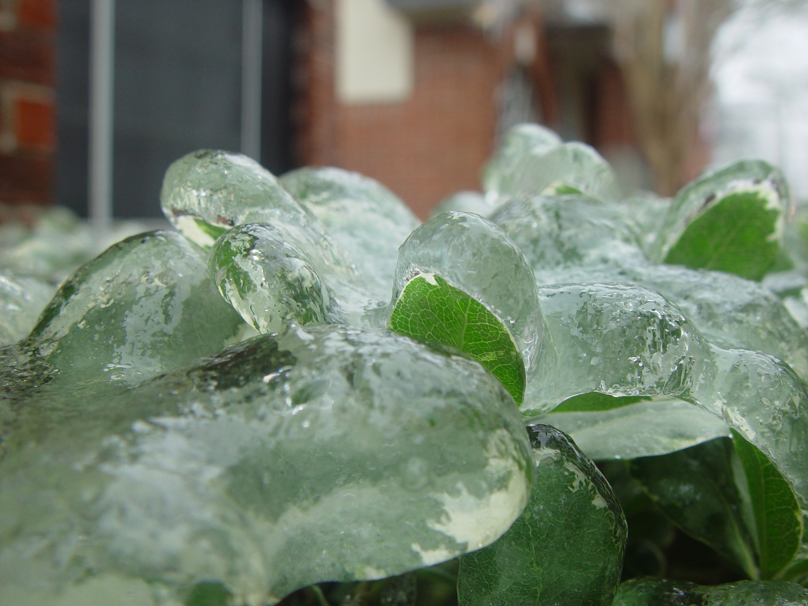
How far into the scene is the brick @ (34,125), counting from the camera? About 101.5 cm.
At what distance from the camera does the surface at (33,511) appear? About 15.0 cm.
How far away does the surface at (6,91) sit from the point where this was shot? About 101.8 cm.
